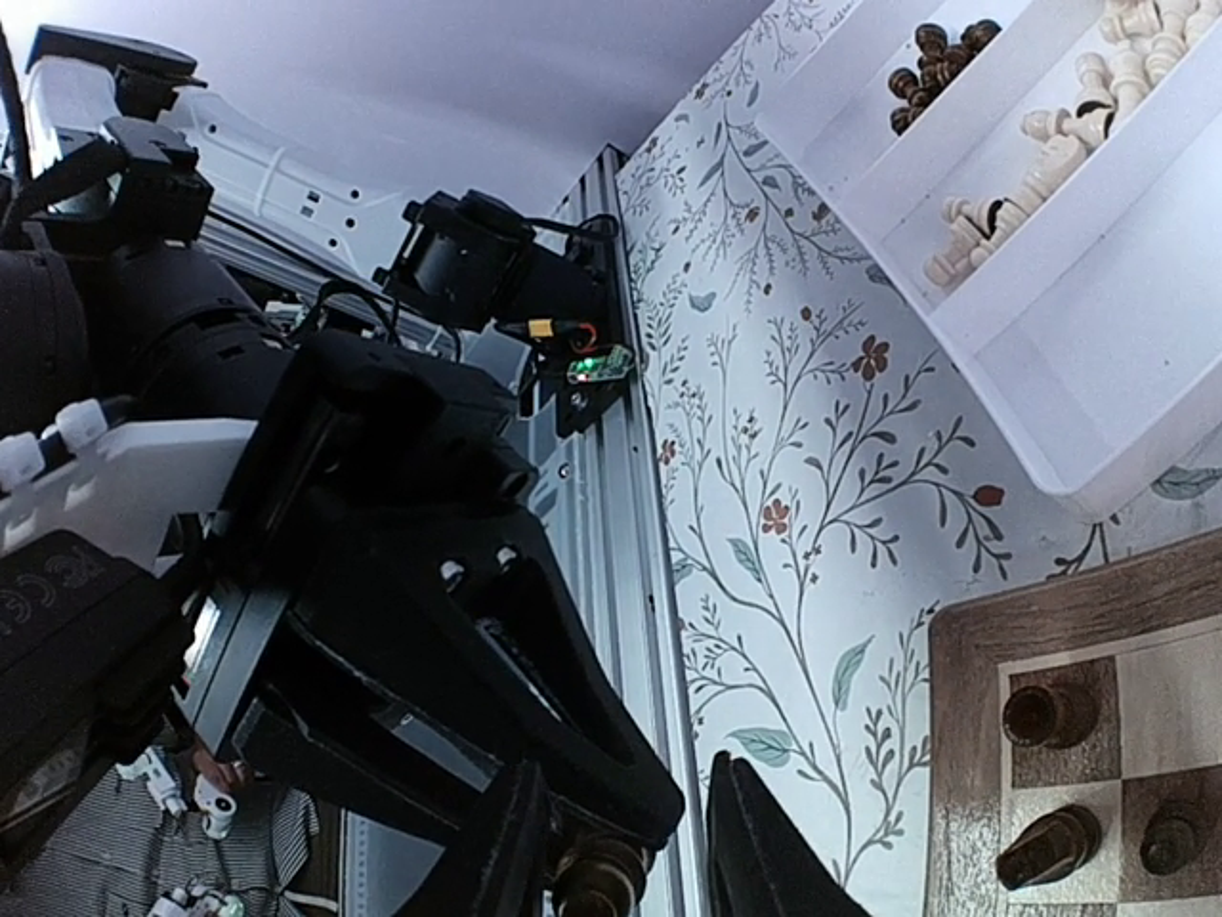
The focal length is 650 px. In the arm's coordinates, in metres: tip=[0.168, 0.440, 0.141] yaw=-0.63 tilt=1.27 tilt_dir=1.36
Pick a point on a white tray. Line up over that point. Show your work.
White tray: pixel (1083, 333)
Where the gripper would land: (622, 787)
Error right in the picture ≈ 0.084 m
Error up in the picture ≈ 0.118 m
Picture right, in the arm's axes = (cos(yaw), sin(yaw)) = (cos(-0.63), sin(-0.63)) = (0.808, -0.589)
Picture up, in the arm's axes = (-sin(yaw), cos(yaw)) = (0.589, 0.808)
Move = error right × picture right + error up × picture up = 0.084 × (0.808, -0.589) + 0.118 × (0.589, 0.808) = (0.137, 0.046) m
Goal = tip + move = (0.168, 0.440) + (0.137, 0.046) = (0.305, 0.486) m
Length of the move = √(0.137² + 0.046²) = 0.145 m
Lined up before the move (within 0.02 m)? 0.145 ≥ 0.02, so no
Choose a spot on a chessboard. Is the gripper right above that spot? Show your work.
Chessboard: pixel (1127, 631)
Where the gripper would land: (622, 787)
Error right in the picture ≈ 0.061 m
Error up in the picture ≈ 0.021 m
Picture right, in the arm's axes = (cos(yaw), sin(yaw)) = (cos(-0.63), sin(-0.63)) = (0.808, -0.589)
Picture up, in the arm's axes = (-sin(yaw), cos(yaw)) = (0.589, 0.808)
Move = error right × picture right + error up × picture up = 0.061 × (0.808, -0.589) + 0.021 × (0.589, 0.808) = (0.062, -0.019) m
Goal = tip + move = (0.168, 0.440) + (0.062, -0.019) = (0.230, 0.421) m
Length of the move = √(0.062² + (-0.019)²) = 0.065 m
Lined up (within 0.02 m)? 0.065 ≥ 0.02, so no
